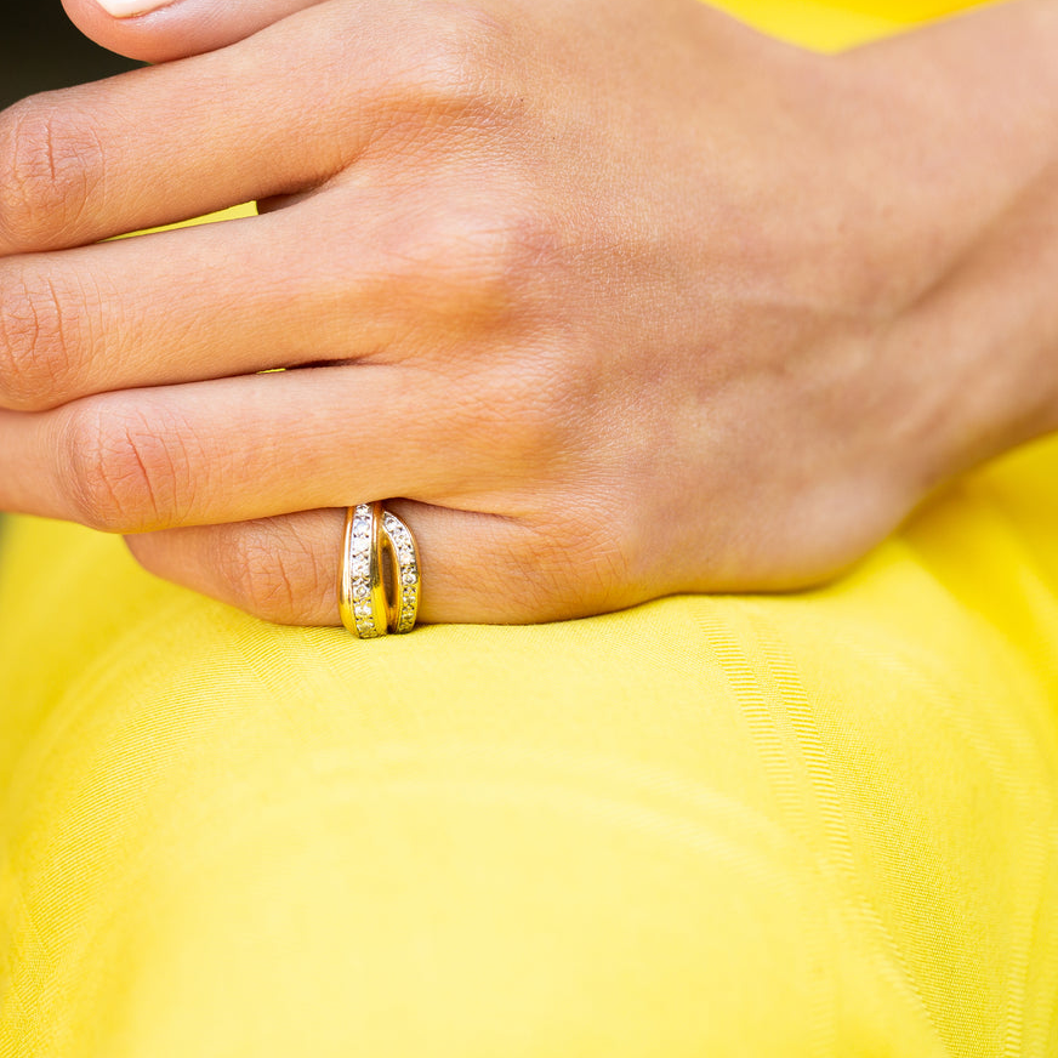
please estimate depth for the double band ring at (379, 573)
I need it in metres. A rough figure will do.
0.24 metres.
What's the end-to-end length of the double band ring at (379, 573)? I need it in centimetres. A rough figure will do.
2 centimetres.
